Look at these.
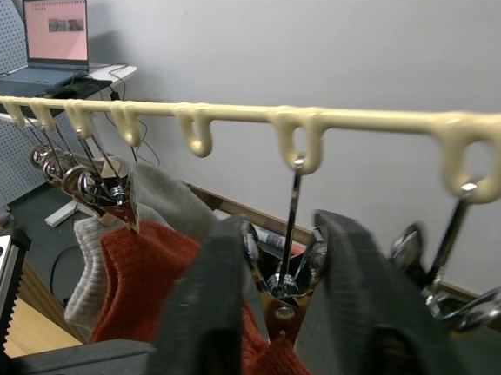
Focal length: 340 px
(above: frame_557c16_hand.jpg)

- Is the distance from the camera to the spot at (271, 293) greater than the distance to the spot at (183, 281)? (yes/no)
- Yes.
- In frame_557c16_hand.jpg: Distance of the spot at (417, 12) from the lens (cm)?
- 66.8 cm.
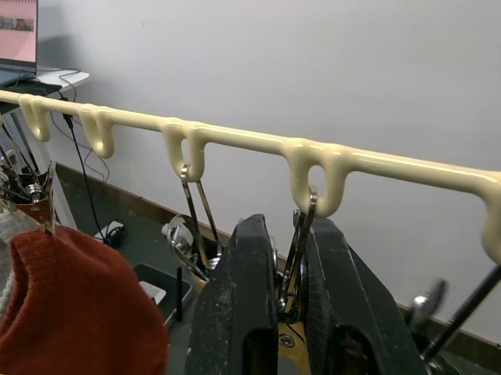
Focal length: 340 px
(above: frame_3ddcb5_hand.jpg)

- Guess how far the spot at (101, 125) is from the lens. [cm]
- 11.2 cm.
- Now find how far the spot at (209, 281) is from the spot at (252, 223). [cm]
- 2.1 cm.
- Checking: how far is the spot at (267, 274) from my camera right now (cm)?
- 6.9 cm.
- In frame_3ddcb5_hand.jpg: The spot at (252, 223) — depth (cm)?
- 8.5 cm.
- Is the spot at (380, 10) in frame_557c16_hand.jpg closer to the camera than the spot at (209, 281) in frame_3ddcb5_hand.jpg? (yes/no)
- No.
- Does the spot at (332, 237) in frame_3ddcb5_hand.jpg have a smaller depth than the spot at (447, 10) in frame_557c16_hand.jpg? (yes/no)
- Yes.
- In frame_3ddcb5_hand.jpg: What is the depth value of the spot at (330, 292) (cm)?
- 6.5 cm.
